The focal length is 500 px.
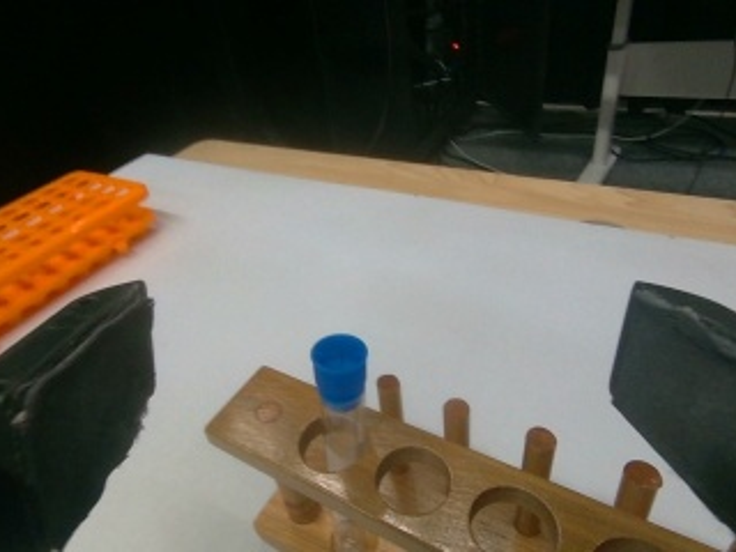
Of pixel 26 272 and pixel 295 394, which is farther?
pixel 26 272

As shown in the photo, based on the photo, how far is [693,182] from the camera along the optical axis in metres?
1.520

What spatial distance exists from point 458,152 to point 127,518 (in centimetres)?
182.2

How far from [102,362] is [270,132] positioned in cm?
174.2

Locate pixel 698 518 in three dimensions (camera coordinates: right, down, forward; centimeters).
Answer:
(13.6, 10.1, 21.7)

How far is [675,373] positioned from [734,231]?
387 millimetres

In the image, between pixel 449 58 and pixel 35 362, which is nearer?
pixel 35 362

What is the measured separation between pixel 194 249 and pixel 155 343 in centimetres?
11.7

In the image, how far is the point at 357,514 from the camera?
0.147 meters

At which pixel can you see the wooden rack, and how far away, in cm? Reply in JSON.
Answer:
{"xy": [442, 472], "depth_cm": 15.8}

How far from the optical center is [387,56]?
1.493m

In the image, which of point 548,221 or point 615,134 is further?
point 615,134

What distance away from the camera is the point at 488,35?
6.002 ft

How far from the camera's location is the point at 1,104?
3.220 feet

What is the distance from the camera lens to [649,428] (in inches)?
3.28

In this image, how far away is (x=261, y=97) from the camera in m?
1.653

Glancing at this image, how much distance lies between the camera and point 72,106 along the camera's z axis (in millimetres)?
1136

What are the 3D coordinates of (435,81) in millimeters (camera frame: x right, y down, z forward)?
(241, -703, 1829)

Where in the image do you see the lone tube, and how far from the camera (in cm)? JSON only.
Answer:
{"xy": [341, 396], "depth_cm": 14.2}
